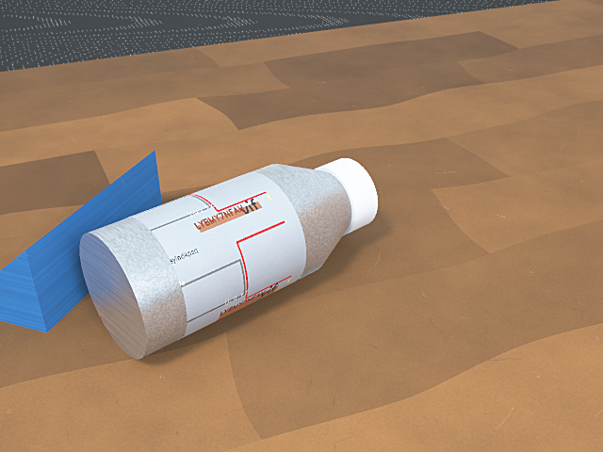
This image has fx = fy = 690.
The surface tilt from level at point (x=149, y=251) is 31°.
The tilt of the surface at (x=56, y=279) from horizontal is 90°.
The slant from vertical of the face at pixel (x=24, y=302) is 0°.
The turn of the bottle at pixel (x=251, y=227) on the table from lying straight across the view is 40°.
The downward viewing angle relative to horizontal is 31°.
